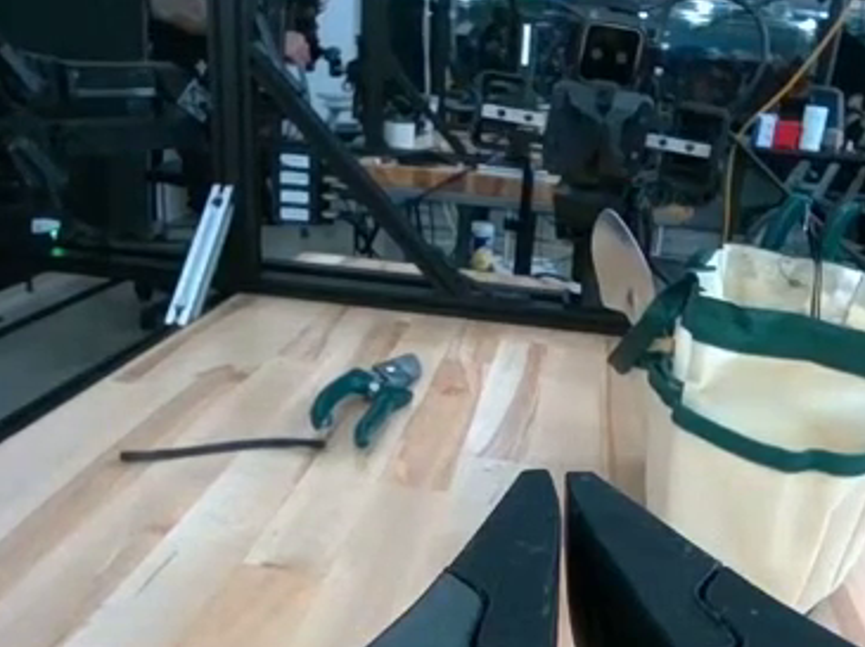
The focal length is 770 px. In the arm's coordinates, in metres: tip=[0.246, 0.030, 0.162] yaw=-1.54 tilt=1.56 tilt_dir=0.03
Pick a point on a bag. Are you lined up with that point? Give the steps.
Bag: pixel (785, 430)
Spot straight below the gripper: below the picture
Gap right in the picture: about 0.113 m
Gap up in the picture: about 0.202 m
Picture right, in the arm's axes = (cos(yaw), sin(yaw)) = (cos(-1.54), sin(-1.54)) = (0.031, -1.000)
Picture up, in the arm's axes = (-sin(yaw), cos(yaw)) = (1.000, 0.031)
Move = gap right * picture right + gap up * picture up = 0.113 * (0.031, -1.000) + 0.202 * (1.000, 0.031) = (0.206, -0.107) m
Target = tip + move = (0.246, 0.030) + (0.206, -0.107) = (0.452, -0.077) m
Distance to move = sqrt(0.206^2 + (-0.107)^2) = 0.232 m
Lined up (within 0.02 m)? 0.232 >= 0.02, so no
